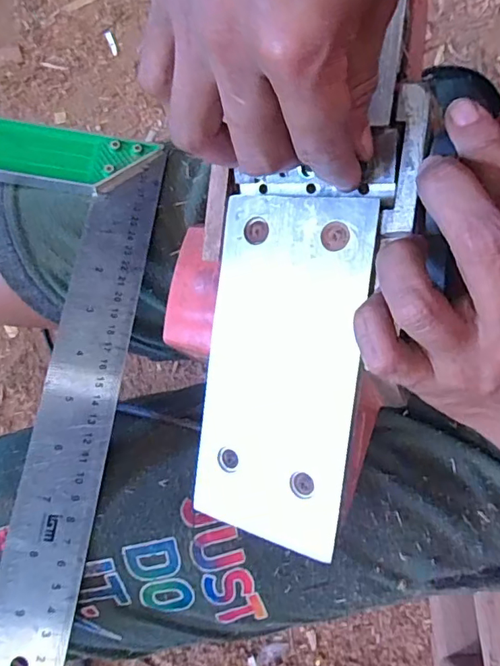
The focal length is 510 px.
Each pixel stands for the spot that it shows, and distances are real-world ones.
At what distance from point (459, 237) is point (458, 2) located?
80.9 cm

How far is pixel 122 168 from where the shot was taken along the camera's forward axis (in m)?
0.308

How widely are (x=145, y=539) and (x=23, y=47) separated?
29.67 inches

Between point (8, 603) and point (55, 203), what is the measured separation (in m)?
0.216

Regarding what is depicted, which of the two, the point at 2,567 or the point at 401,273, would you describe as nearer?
the point at 401,273

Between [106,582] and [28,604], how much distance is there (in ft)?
0.119

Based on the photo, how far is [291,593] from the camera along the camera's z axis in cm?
27.5

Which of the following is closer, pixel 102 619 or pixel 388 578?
pixel 102 619

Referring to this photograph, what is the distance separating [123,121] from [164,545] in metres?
0.625

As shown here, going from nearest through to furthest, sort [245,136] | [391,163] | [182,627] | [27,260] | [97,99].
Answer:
[245,136]
[391,163]
[182,627]
[27,260]
[97,99]

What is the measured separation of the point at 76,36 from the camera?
28.71 inches

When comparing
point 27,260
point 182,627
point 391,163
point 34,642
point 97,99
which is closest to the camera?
point 391,163

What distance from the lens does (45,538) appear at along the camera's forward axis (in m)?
0.252

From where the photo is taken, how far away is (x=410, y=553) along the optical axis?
0.959 feet

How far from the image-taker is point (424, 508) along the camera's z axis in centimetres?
29.7

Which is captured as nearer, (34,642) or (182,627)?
(34,642)

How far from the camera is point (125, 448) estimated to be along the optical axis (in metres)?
0.285

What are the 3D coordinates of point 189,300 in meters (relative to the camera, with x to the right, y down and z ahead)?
(-0.034, -0.019, 0.280)

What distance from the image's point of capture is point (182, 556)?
10.31 inches

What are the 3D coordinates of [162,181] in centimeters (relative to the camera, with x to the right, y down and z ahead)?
(-5.5, -9.6, 31.5)

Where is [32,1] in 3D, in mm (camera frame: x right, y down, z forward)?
(-331, -506, 737)

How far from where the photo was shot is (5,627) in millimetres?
241

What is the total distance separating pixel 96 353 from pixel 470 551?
0.239 metres
